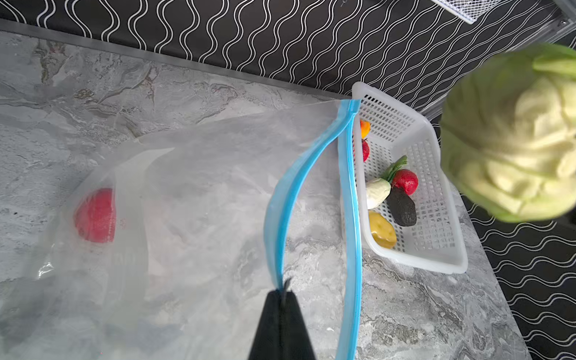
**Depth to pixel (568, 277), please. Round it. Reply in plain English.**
Roughly 63cm from the viewpoint.

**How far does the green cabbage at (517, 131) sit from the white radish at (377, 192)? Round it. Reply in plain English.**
Around 39cm, point to point.

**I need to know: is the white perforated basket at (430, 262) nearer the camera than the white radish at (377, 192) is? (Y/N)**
Y

